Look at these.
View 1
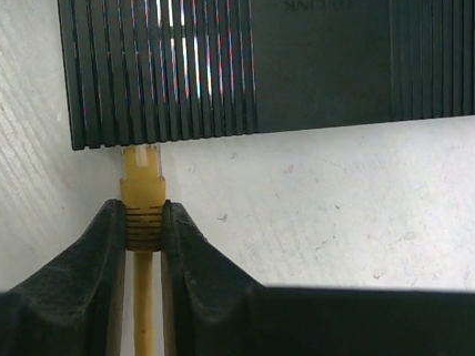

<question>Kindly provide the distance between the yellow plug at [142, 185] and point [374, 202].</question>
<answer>8.3 cm</answer>
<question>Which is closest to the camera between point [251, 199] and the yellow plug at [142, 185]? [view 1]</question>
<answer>the yellow plug at [142, 185]</answer>
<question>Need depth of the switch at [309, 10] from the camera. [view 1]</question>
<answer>13.2 cm</answer>
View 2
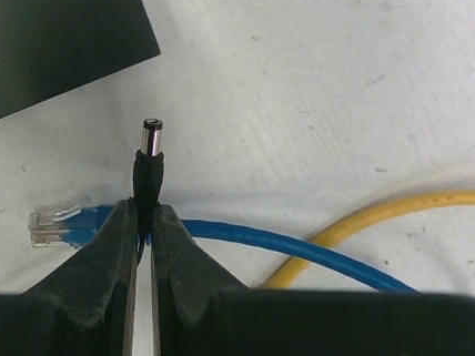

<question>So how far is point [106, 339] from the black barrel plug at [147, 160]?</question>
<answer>6.7 cm</answer>
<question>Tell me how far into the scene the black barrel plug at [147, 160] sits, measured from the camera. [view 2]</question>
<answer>13.2 cm</answer>
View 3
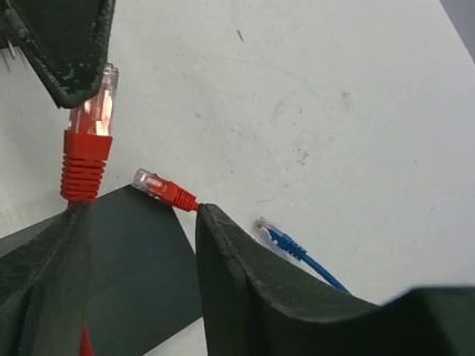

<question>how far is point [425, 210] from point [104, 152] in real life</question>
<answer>44.3 cm</answer>
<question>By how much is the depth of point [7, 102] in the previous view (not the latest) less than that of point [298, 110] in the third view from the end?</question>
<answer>2.3 cm</answer>
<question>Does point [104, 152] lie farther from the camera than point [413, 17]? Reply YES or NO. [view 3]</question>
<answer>NO</answer>
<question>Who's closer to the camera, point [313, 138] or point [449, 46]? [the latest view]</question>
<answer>point [313, 138]</answer>
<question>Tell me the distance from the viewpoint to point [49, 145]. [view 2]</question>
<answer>14.5 cm</answer>
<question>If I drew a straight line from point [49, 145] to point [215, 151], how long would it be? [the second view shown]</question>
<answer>5.5 cm</answer>
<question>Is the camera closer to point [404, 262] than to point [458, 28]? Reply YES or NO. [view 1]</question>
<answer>NO</answer>
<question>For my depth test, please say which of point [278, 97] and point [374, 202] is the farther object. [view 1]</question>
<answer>point [374, 202]</answer>
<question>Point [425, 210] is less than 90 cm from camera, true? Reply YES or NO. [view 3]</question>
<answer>YES</answer>
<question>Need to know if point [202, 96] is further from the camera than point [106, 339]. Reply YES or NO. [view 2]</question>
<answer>YES</answer>
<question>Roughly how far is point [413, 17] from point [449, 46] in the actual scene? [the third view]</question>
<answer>6.4 cm</answer>
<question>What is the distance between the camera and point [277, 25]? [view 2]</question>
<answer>15.1 cm</answer>
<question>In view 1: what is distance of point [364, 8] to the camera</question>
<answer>13.6 cm</answer>
